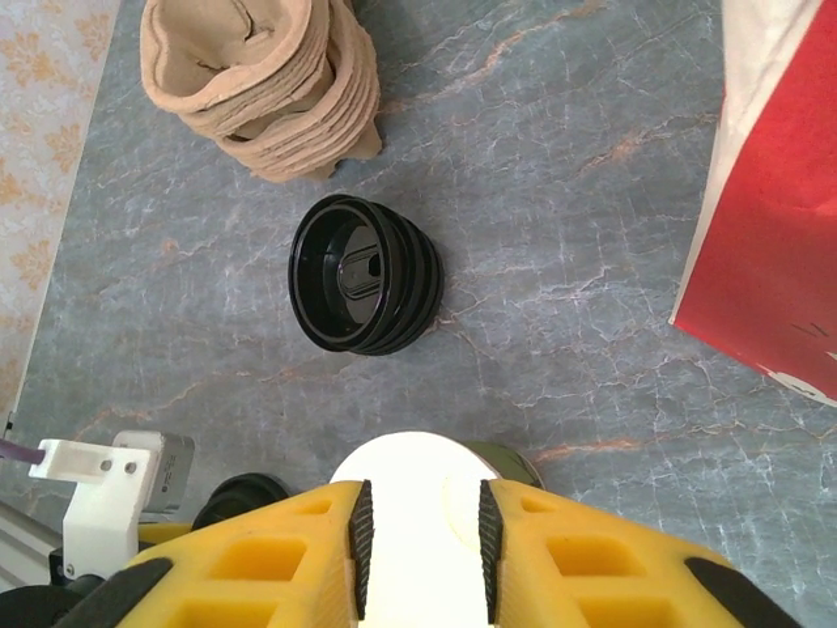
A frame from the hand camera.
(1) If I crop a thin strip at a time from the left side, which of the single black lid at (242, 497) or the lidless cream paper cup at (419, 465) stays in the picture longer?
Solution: the lidless cream paper cup
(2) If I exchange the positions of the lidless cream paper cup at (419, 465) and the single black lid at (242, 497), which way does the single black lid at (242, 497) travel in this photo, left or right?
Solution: right
